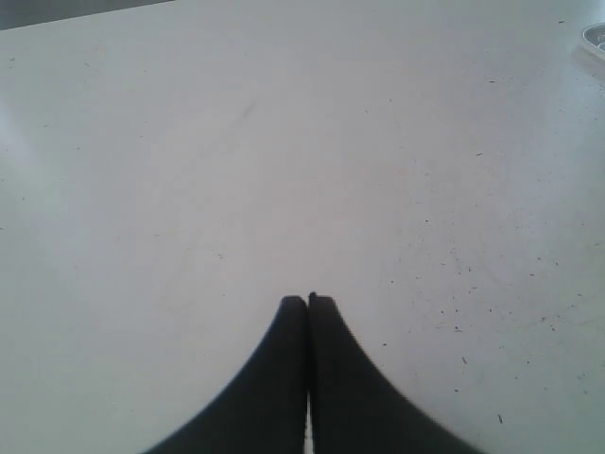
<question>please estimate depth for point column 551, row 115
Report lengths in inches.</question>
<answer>Close to 14.7in.</answer>
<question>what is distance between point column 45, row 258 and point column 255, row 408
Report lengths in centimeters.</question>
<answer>Around 29.3cm, point to point.</answer>
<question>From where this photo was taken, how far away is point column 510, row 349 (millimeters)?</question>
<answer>Its depth is about 234mm.</answer>
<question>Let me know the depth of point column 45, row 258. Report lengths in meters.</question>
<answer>Around 0.313m.</answer>
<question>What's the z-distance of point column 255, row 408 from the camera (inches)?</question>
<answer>Approximately 2.8in.</answer>
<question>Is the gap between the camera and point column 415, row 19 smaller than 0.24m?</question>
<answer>No.</answer>
